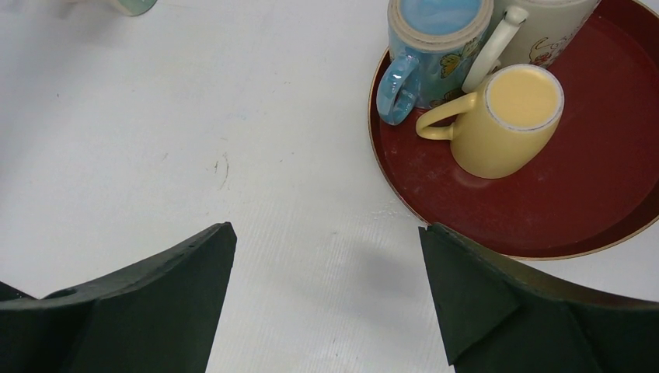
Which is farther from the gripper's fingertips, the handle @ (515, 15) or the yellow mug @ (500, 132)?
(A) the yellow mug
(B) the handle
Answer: (B) the handle
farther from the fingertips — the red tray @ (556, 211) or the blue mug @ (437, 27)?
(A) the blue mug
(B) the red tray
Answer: (B) the red tray
